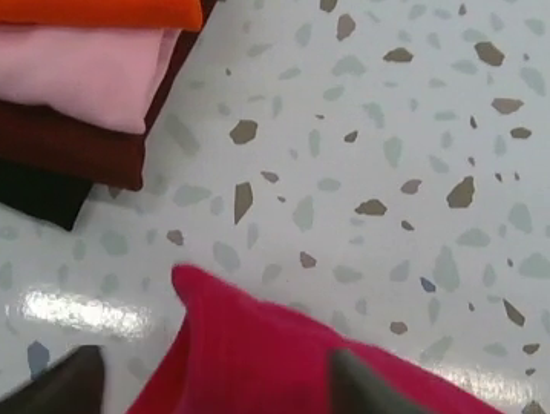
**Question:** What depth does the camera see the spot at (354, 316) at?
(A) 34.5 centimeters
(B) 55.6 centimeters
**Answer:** A

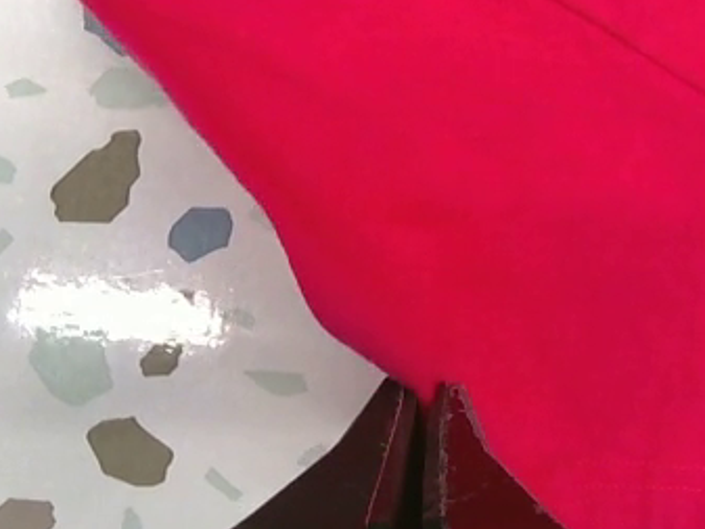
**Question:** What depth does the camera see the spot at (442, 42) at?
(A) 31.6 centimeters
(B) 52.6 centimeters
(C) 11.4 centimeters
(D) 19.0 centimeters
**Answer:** D

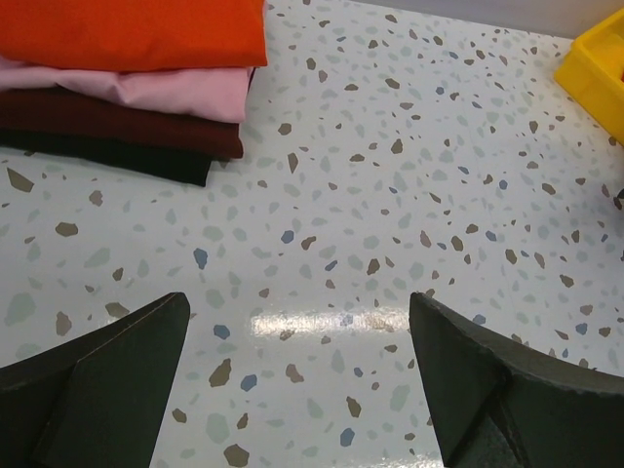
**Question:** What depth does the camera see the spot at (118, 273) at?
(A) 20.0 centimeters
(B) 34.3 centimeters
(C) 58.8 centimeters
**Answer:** B

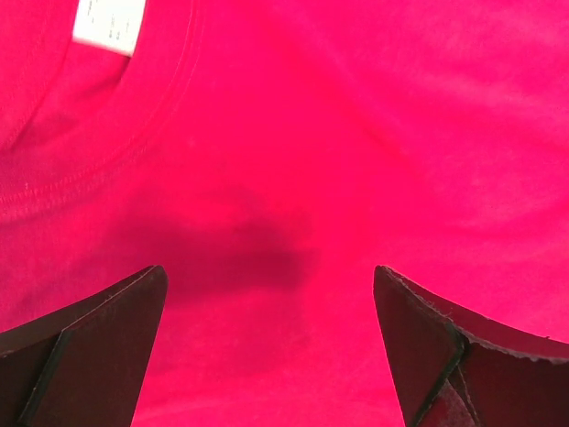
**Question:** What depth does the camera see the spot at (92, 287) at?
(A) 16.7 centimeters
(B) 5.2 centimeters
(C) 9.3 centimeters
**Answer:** A

